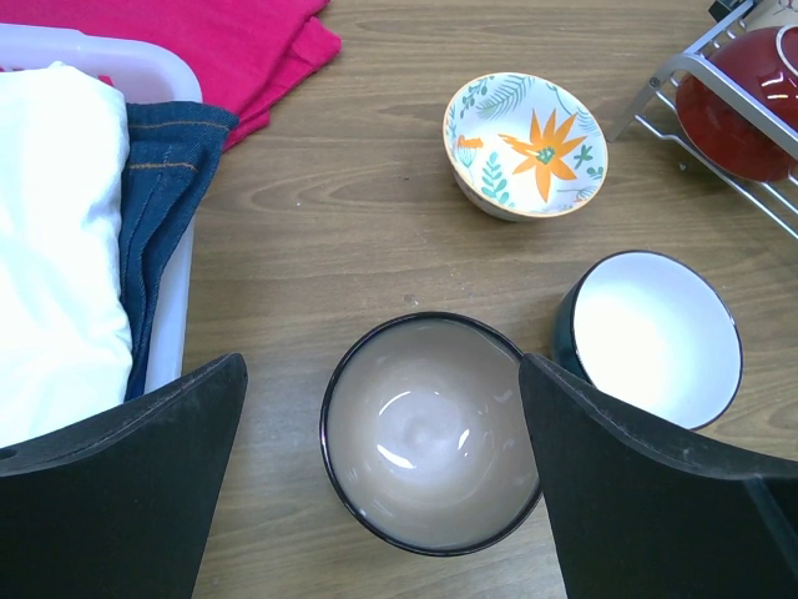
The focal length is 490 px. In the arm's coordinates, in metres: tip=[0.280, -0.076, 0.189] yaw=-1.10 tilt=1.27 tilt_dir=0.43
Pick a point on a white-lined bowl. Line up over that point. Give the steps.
White-lined bowl: at (655, 337)
Going straight down, the gripper lands at: (355, 433)
Gap right in the image ≈ 0.201 m
Gap up in the image ≈ 0.067 m
Image right, in the arm's axes = (cos(yaw), sin(yaw)) = (cos(-1.10), sin(-1.10)) = (0.454, -0.891)
Image up, in the arm's axes = (-sin(yaw), cos(yaw)) = (0.891, 0.454)
Move = gap right × image right + gap up × image up = 0.201 × (0.454, -0.891) + 0.067 × (0.891, 0.454) = (0.151, -0.149) m
New position = tip + move = (0.280, -0.076) + (0.151, -0.149) = (0.431, -0.225) m
Distance to move = √(0.151² + (-0.149)²) = 0.212 m
Already lined up (within 0.02 m)? 0.212 ≥ 0.02, so no
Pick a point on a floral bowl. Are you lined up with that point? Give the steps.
Floral bowl: at (530, 144)
Going straight down, the gripper lands at: (355, 433)
Gap right in the image ≈ 0.128 m
Gap up in the image ≈ 0.223 m
Image right, in the arm's axes = (cos(yaw), sin(yaw)) = (cos(-1.10), sin(-1.10)) = (0.454, -0.891)
Image up, in the arm's axes = (-sin(yaw), cos(yaw)) = (0.891, 0.454)
Move = gap right × image right + gap up × image up = 0.128 × (0.454, -0.891) + 0.223 × (0.891, 0.454) = (0.257, -0.013) m
New position = tip + move = (0.280, -0.076) + (0.257, -0.013) = (0.537, -0.089) m
Distance to move = √(0.257² + (-0.013)²) = 0.257 m
Lined up (within 0.02 m)? 0.257 ≥ 0.02, so no
